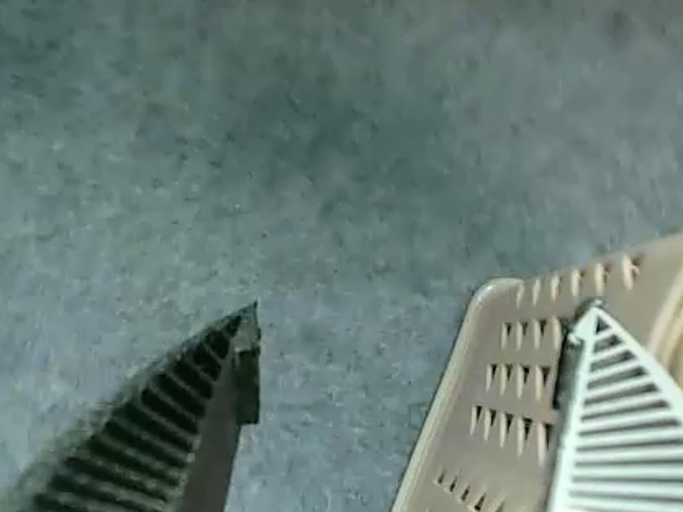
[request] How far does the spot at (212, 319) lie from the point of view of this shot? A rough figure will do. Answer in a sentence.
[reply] From where the picture was taken, the spot at (212, 319) is about 31 cm away.
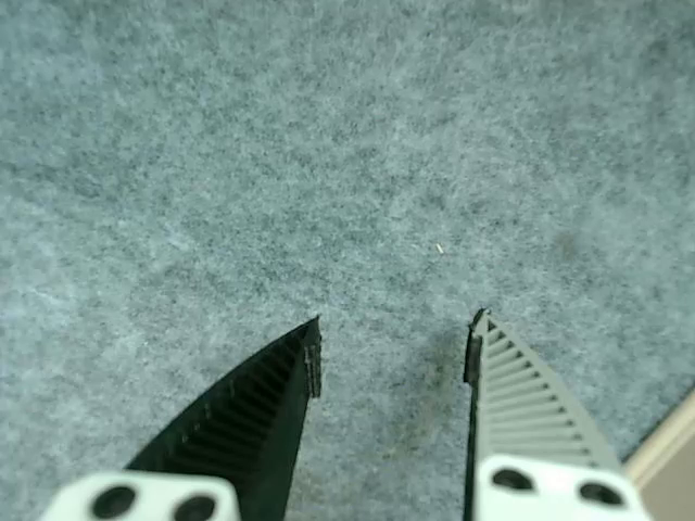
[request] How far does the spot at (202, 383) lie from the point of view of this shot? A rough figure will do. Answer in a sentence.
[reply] From where the picture was taken, the spot at (202, 383) is about 14 cm away.
